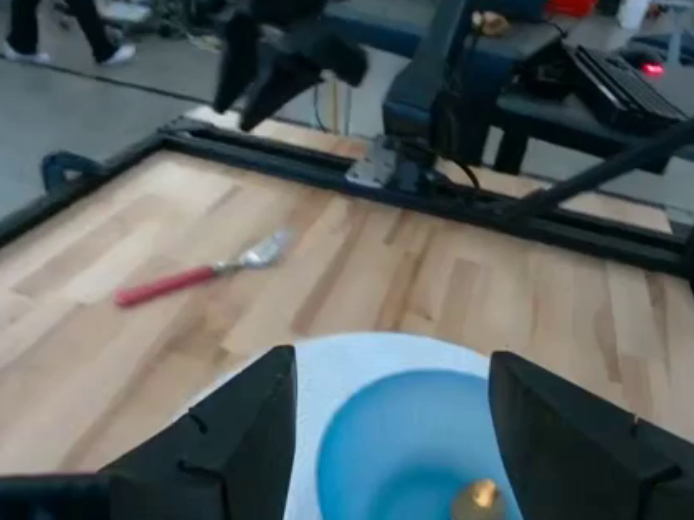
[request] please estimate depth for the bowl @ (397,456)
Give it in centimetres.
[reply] roughly 38.2 cm
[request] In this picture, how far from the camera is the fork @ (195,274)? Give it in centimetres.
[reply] roughly 54.4 cm
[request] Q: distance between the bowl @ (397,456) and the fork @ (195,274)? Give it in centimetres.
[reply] roughly 28.0 cm
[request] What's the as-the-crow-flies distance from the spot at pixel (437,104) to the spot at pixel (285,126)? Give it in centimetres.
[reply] roughly 32.3 cm
